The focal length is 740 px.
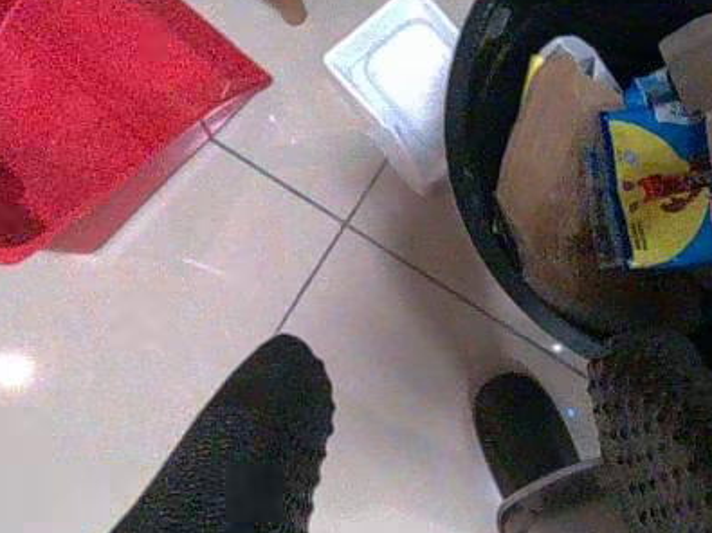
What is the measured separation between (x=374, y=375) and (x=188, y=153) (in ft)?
0.82

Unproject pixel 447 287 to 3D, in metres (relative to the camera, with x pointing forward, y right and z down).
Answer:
(0.597, 0.076, 0.018)

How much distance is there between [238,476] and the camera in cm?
6.8

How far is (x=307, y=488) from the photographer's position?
8.2 centimetres

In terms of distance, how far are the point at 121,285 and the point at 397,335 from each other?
0.823 feet

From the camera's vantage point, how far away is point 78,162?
68.3cm

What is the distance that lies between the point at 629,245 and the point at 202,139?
386 millimetres

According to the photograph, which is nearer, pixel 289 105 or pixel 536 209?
pixel 536 209

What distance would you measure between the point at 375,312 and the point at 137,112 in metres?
0.28

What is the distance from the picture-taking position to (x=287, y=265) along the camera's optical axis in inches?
24.96

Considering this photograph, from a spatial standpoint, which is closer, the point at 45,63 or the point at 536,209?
the point at 536,209

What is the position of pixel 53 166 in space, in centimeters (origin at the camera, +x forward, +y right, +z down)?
(68.7, -27.1, -8.9)

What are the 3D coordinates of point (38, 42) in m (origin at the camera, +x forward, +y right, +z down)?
(0.694, -0.284, -0.200)

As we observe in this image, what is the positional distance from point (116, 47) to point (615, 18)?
1.408 ft

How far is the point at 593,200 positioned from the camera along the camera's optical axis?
45.1cm

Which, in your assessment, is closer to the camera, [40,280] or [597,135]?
[597,135]

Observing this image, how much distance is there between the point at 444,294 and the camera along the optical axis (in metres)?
0.60

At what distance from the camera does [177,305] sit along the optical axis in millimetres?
651

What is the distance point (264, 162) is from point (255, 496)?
1.941ft

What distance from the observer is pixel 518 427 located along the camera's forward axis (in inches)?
21.08

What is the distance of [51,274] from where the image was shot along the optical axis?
2.222 ft
